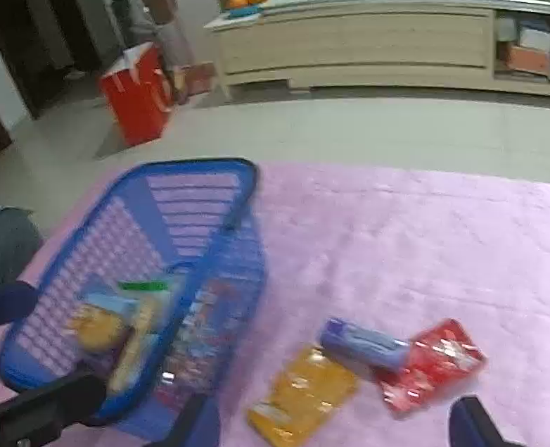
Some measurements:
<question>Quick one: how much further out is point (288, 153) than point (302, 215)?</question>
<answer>92.8 cm</answer>
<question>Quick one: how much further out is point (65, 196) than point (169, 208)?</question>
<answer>124.3 cm</answer>
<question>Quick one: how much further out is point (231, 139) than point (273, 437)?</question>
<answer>129.9 cm</answer>
